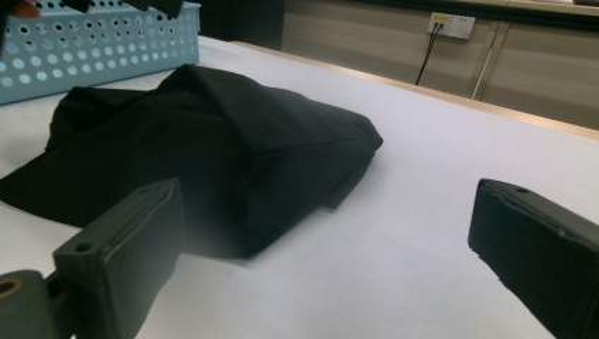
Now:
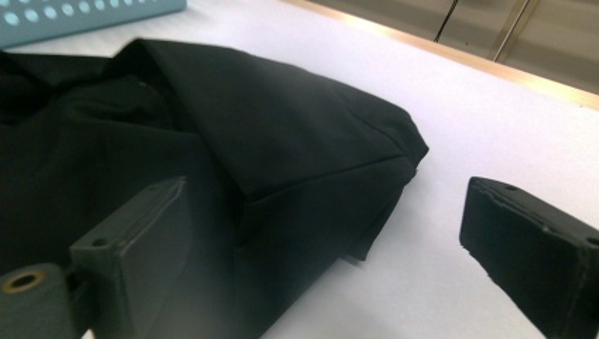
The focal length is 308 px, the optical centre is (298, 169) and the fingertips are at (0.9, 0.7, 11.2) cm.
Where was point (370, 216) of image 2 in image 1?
[339, 176]
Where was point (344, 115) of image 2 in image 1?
[318, 115]
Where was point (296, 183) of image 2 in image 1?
[286, 149]
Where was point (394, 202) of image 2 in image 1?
[360, 174]
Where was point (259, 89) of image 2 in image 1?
[261, 97]
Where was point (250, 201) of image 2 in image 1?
[257, 155]
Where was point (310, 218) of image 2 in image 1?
[295, 173]
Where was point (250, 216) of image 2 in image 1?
[256, 168]
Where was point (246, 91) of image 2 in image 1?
[253, 98]
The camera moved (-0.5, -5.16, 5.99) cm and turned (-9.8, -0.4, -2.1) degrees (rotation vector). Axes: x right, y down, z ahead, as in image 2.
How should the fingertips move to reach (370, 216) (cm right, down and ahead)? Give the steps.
In image 1: (339, 176)
Lens distortion: small
Corrected for the turn = (339, 176) rotated by (9.8, 0.4, 2.1) degrees = (342, 125)
Shift in y = 125 - 216 = -91 px
Pixels from centre = 125 - 169 = -44 px
Depth = (focal length * move down - pixels from centre * move ahead) / shift = (308 * (-5.16) - (-44) * 5.99) / (-91) = (-1589.28 - (-263.56)) / (-91) = -1325.72 / (-91) = 14.6 cm
Right of the camera = (x - centre x) * depth / focal length = (370 - 298) * 14.6 / 308 = 3.4 cm
Down from the camera = (y - centre y) * depth / focal length = (216 - 169) * 14.6 / 308 = 2.2 cm
From the fingertips = (right, down, depth) - fingertips = (3.4, 2.2, 14.6) - (0.9, 0.7, 11.2) = (2.5, 1.5, 3.4) cm
Between the fingers? no
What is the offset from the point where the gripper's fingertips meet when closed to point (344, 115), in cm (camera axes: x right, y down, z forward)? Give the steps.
In image 1: (318, 115)
Lens distortion: small
Corrected for the turn = (318, 115) rotated by (9.8, 0.4, 2.1) degrees = (324, 59)
Shift in y = 59 - 115 = -56 px
Pixels from centre = 59 - 169 = -110 px
Depth = (focal length * move down - pixels from centre * move ahead) / shift = (308 * (-5.16) - (-110) * 5.99) / (-56) = (-1589.28 - (-658.9)) / (-56) = -930.38 / (-56) = 16.6 cm
Right of the camera = (x - centre x) * depth / focal length = (344 - 298) * 16.6 / 308 = 2.5 cm
Down from the camera = (y - centre y) * depth / focal length = (115 - 169) * 16.6 / 308 = -2.9 cm
From the fingertips = (right, down, depth) - fingertips = (2.5, -2.9, 16.6) - (0.9, 0.7, 11.2) = (1.6, -3.6, 5.4) cm
Between the fingers? no
